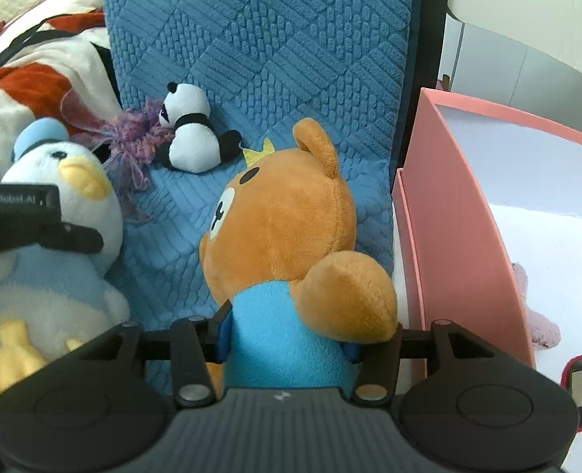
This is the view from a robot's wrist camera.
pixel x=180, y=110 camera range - 29 centimeters
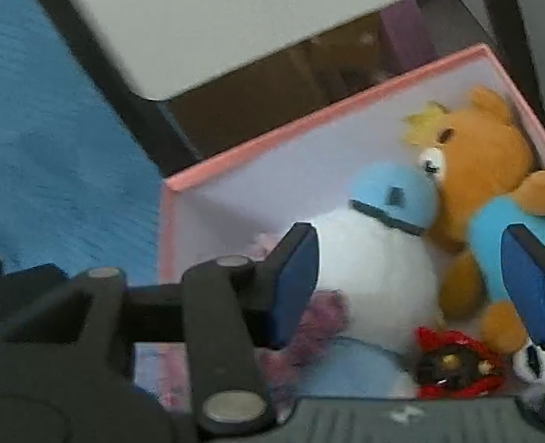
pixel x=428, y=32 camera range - 109 centimeters
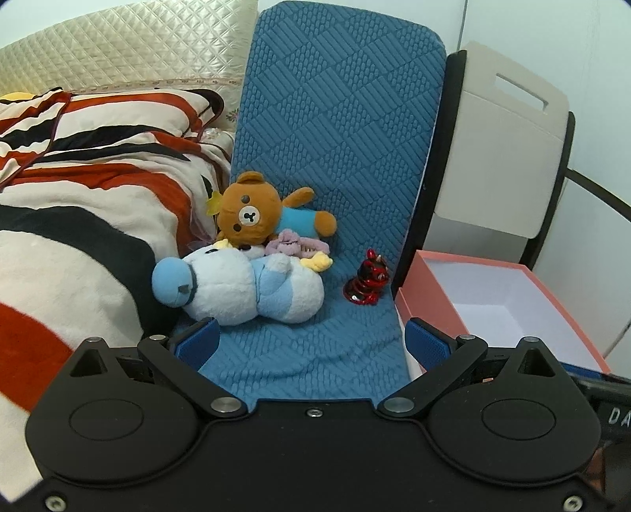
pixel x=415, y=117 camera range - 46 centimeters
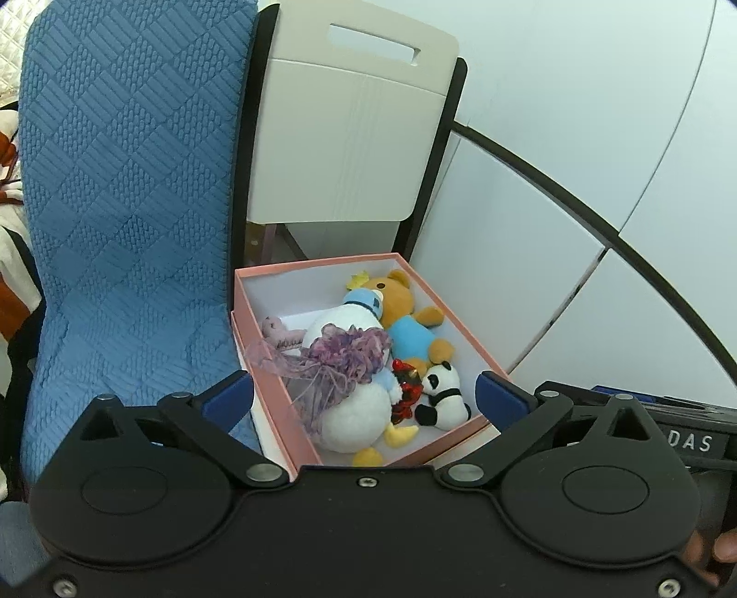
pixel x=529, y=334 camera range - 55 centimeters
